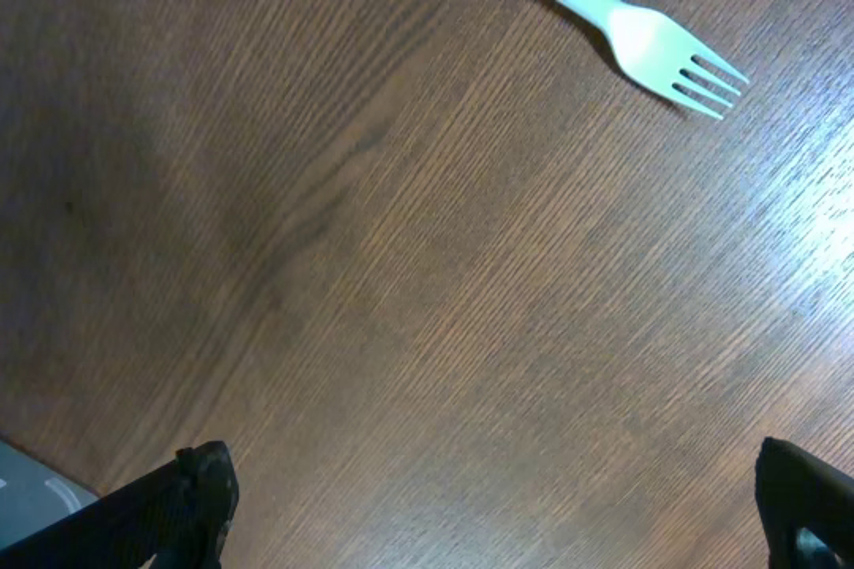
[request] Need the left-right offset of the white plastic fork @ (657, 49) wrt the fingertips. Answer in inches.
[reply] right: 2.7 inches
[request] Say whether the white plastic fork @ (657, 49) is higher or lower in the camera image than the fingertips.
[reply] higher
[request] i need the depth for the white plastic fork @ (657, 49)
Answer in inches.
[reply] 8.1 inches
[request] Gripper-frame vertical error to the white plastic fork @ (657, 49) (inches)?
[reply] up: 2.8 inches
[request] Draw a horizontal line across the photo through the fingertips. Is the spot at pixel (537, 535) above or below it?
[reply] below
